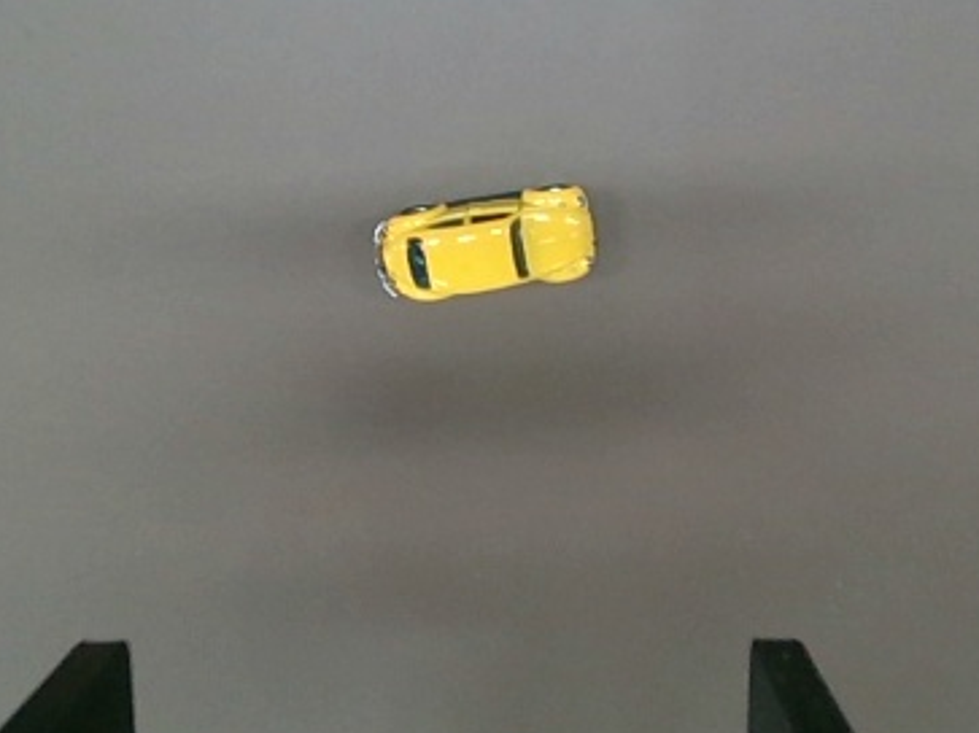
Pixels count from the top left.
How do I reposition the tool tip sideways and up or down so it's aimed at the yellow beetle car at <535, 235>? Move the gripper 2.2 centimeters to the right and 4.5 centimeters up.
How far must you still advance to be level with the yellow beetle car at <535, 235>? About 34.9 centimeters, forward only.
